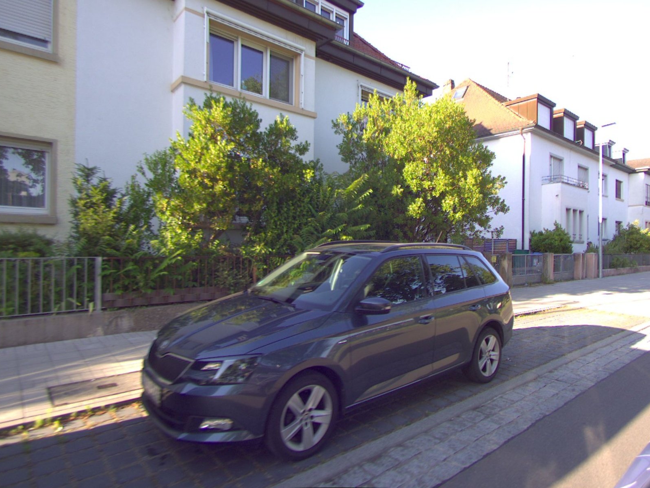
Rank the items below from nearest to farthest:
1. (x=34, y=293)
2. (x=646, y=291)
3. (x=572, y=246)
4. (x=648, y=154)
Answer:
(x=34, y=293) < (x=646, y=291) < (x=572, y=246) < (x=648, y=154)

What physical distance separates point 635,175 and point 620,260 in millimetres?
15871

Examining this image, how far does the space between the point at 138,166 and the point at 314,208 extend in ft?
11.3

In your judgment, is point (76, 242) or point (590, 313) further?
point (590, 313)

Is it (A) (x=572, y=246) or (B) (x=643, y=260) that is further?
(B) (x=643, y=260)

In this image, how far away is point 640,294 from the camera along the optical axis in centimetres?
1190

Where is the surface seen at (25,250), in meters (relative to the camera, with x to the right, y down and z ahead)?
(-4.38, 0.09, 6.08)

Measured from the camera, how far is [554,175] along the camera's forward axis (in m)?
22.7

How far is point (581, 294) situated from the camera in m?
11.5

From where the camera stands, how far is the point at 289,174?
7.80 metres

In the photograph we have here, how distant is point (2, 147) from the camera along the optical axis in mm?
7941

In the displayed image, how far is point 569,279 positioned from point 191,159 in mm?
15604

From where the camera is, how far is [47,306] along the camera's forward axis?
18.9 ft

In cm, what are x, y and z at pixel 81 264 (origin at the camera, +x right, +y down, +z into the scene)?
(-337, 28, 574)

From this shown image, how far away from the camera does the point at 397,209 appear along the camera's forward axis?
33.5ft

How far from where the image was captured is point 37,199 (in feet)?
27.1

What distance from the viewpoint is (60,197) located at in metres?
8.07

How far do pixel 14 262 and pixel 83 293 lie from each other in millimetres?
1002

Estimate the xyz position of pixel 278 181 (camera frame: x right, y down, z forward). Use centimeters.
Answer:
(-84, -113, 752)

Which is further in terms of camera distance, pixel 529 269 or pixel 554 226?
pixel 554 226

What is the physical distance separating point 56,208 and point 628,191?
37207mm

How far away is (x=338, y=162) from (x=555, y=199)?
14.7 metres

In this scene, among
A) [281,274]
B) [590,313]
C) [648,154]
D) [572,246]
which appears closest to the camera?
[281,274]
